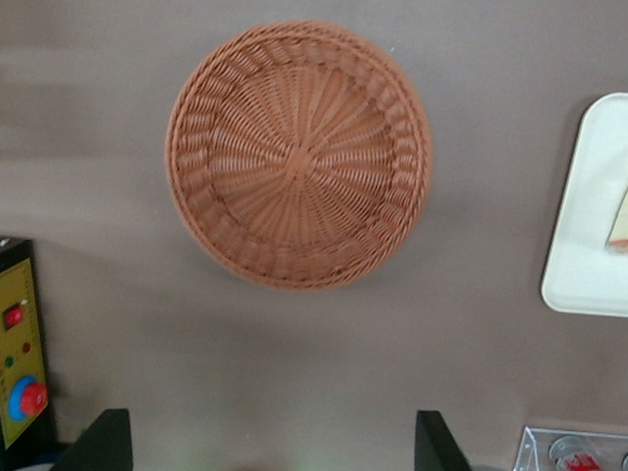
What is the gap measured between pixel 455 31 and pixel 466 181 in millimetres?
166

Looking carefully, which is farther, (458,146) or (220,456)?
(220,456)

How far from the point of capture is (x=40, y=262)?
25.44 inches

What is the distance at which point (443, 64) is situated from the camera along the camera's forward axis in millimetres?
550

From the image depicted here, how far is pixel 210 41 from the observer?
55.7 cm

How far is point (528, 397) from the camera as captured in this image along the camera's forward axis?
662 millimetres

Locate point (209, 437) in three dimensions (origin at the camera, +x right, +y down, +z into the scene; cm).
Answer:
(-15.8, 30.5, 71.2)

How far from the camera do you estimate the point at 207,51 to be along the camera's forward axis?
56.1 centimetres

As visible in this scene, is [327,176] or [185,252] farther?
[185,252]

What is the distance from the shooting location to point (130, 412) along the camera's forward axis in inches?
27.82

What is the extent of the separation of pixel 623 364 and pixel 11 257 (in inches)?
31.66

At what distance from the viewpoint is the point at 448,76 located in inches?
21.77

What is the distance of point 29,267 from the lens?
62.7 centimetres

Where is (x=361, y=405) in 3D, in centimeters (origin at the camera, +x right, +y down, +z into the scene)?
(6.8, 24.3, 68.1)

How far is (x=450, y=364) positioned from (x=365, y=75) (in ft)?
1.288

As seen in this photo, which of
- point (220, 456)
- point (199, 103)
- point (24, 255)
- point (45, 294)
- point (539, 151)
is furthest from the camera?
point (220, 456)

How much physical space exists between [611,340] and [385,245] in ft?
1.132

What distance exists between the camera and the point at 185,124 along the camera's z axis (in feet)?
1.760

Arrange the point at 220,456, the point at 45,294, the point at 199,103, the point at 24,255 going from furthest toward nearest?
the point at 220,456 → the point at 45,294 → the point at 24,255 → the point at 199,103

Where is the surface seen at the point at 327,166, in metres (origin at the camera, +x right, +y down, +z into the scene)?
(0.016, -0.080, 0.574)

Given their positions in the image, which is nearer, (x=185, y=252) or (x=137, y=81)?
(x=137, y=81)

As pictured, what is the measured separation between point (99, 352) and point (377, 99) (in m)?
0.512

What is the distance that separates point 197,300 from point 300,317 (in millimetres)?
140
